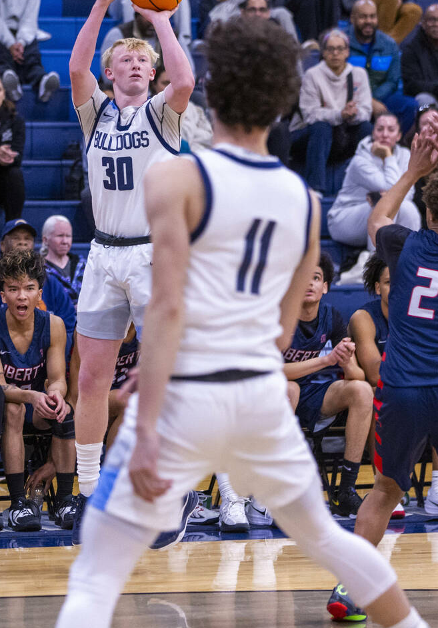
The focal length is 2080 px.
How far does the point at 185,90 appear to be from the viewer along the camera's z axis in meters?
8.52

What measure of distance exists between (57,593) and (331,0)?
12709 mm

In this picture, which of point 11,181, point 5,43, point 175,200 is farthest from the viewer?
point 5,43

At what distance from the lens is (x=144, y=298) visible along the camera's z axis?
875 cm

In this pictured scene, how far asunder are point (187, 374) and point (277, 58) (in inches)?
30.8

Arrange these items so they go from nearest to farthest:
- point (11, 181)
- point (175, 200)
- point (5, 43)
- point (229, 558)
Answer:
point (175, 200), point (229, 558), point (11, 181), point (5, 43)

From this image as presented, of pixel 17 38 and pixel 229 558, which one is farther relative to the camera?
pixel 17 38

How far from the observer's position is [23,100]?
64.0 ft

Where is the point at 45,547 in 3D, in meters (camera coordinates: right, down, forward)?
(-0.87, 1.17, 10.40)

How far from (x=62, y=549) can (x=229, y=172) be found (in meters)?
5.65

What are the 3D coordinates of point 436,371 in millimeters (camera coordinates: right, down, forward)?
(781, 209, 7459)

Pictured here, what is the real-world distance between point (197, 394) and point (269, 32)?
894mm

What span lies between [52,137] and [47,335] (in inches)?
302

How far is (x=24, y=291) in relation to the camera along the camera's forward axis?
37.3 ft

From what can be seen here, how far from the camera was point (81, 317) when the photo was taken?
9.13 metres

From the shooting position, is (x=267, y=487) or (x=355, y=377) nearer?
(x=267, y=487)

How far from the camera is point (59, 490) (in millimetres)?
11432

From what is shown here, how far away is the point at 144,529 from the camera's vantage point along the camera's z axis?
16.0ft

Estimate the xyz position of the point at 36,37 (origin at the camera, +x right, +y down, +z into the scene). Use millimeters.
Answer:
(-1741, -2638, 19808)

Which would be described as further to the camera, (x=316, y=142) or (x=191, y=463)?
(x=316, y=142)

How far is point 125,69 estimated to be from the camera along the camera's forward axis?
917cm

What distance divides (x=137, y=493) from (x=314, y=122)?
13.3m

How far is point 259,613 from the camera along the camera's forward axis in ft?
26.6
